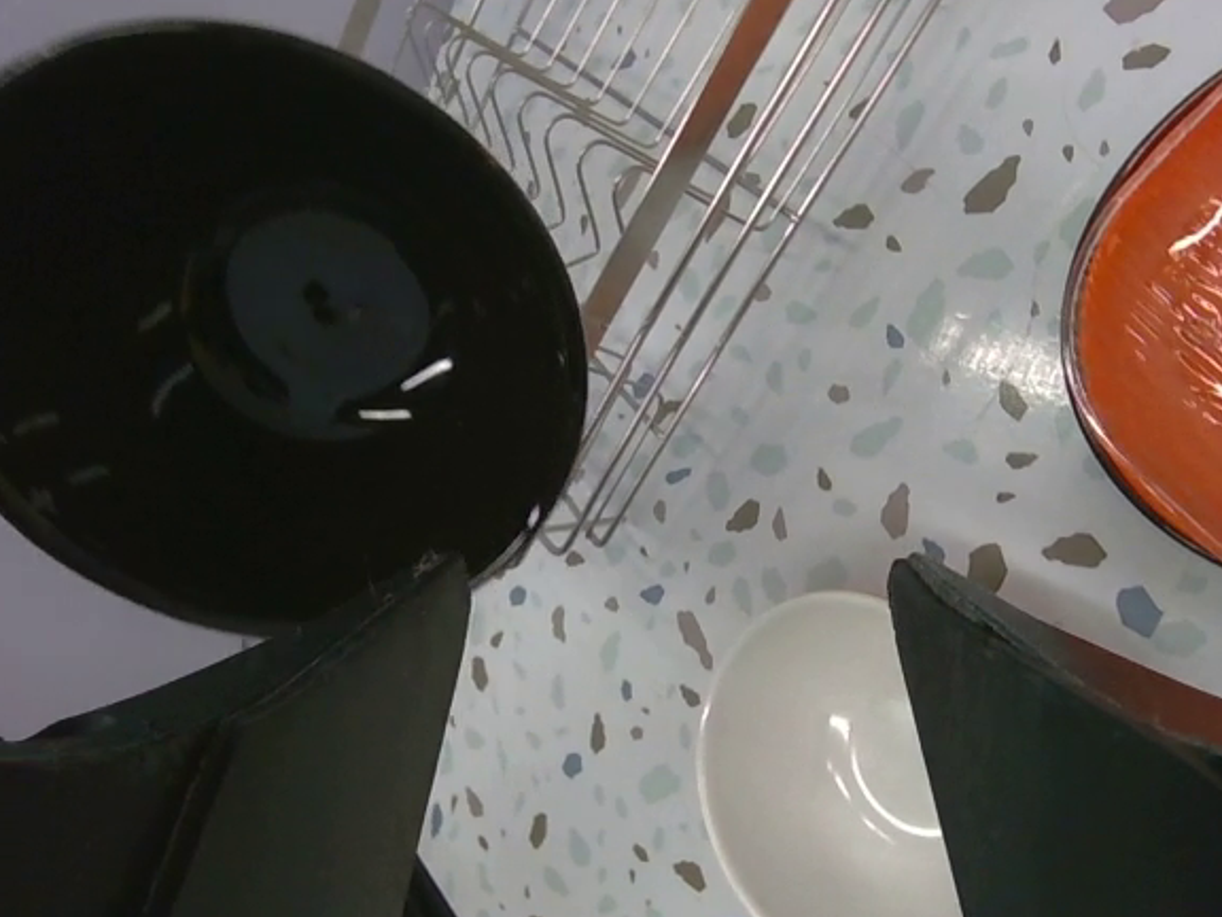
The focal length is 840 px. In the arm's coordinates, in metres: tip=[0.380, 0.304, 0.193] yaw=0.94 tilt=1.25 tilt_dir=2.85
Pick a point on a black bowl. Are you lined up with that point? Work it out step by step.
Black bowl: pixel (287, 349)
Where the gripper would land, going straight down: (1052, 618)
Error right in the image ≈ -0.070 m
Error up in the image ≈ 0.048 m
Image right, in the arm's axes = (cos(yaw), sin(yaw)) = (cos(0.94), sin(0.94)) = (0.590, 0.808)
Image up, in the arm's axes = (-sin(yaw), cos(yaw)) = (-0.808, 0.590)
Move = error right · image right + error up · image up = -0.070 · (0.590, 0.808) + 0.048 · (-0.808, 0.590) = (-0.080, -0.028) m
New position = tip + move = (0.380, 0.304) + (-0.080, -0.028) = (0.300, 0.276) m
Length of the move = √((-0.080)² + (-0.028)²) = 0.085 m
Lined up (within 0.02 m)? 0.085 ≥ 0.02, so no
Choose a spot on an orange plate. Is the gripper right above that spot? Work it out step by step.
Orange plate: pixel (1206, 296)
Where the gripper would land, going straight down: (1052, 618)
Error right in the image ≈ 0.060 m
Error up in the image ≈ 0.086 m
Image right, in the arm's axes = (cos(yaw), sin(yaw)) = (cos(0.94), sin(0.94)) = (0.590, 0.808)
Image up, in the arm's axes = (-sin(yaw), cos(yaw)) = (-0.808, 0.590)
Move = error right · image right + error up · image up = 0.060 · (0.590, 0.808) + 0.086 · (-0.808, 0.590) = (-0.034, 0.099) m
New position = tip + move = (0.380, 0.304) + (-0.034, 0.099) = (0.346, 0.403) m
Length of the move = √((-0.034)² + 0.099²) = 0.105 m
Lined up (within 0.02 m)? 0.105 ≥ 0.02, so no
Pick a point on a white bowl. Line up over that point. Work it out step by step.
White bowl: pixel (815, 784)
Where the gripper would land, going straight down: (1052, 618)
Error right in the image ≈ -0.091 m
Error up in the image ≈ -0.059 m
Image right, in the arm's axes = (cos(yaw), sin(yaw)) = (cos(0.94), sin(0.94)) = (0.590, 0.808)
Image up, in the arm's axes = (-sin(yaw), cos(yaw)) = (-0.808, 0.590)
Move = error right · image right + error up · image up = -0.091 · (0.590, 0.808) + (-0.059) · (-0.808, 0.590) = (-0.006, -0.108) m
New position = tip + move = (0.380, 0.304) + (-0.006, -0.108) = (0.374, 0.196) m
Length of the move = √((-0.006)² + (-0.108)²) = 0.108 m
Lined up already (within 0.02 m)? 0.108 ≥ 0.02, so no
